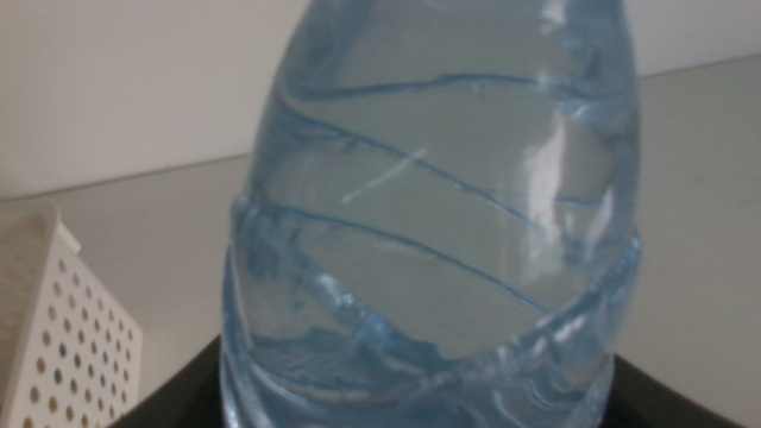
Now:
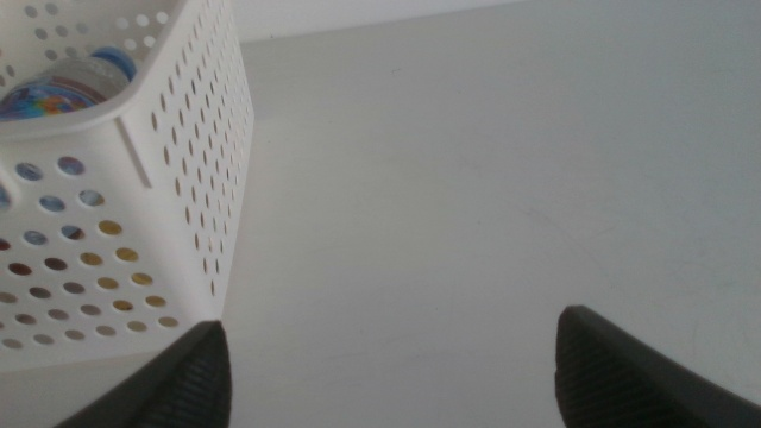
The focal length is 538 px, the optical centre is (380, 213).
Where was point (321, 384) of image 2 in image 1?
out of view
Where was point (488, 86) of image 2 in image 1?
[380, 273]
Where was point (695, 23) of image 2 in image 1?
[607, 161]
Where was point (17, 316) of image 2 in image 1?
out of view
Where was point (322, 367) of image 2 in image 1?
out of view
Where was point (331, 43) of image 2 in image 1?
[210, 164]
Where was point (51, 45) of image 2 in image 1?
out of view
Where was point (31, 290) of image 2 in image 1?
out of view
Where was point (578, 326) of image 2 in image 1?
on the gripper
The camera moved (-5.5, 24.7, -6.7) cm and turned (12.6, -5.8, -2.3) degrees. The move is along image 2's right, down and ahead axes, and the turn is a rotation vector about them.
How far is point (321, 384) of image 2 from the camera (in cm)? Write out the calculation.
Match in image 1: out of view, so can't triangulate
Estimated depth ≈ 25.6 cm
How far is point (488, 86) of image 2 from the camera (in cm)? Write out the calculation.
Match in image 1: (380, 273)
Lens distortion: small
With the camera's turn undone = (380, 273) rotated by (-12.6, 5.8, 2.3) degrees = (431, 400)
Parallax in y = 400 − 86 = 314 px
Pixels from centre = 400 − 213 = 187 px
Depth = (focal length × move down − pixels from centre × move ahead) ÷ parallax = (538 × 24.7 − 187 × (-6.7)) ÷ 314 = (13288.6 − (-1252.9)) ÷ 314 = 14541.5 ÷ 314 = 46.3 cm
